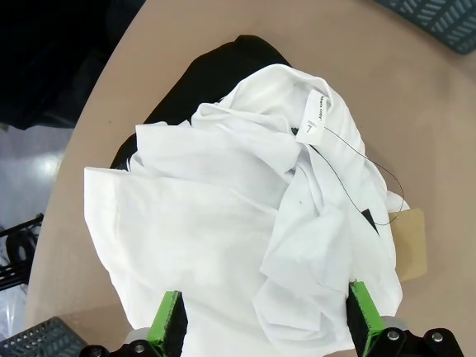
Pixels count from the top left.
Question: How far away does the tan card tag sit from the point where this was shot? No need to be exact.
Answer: 21 centimetres

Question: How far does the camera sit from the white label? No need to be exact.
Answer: 17 centimetres

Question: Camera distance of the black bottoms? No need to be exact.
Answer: 23 centimetres

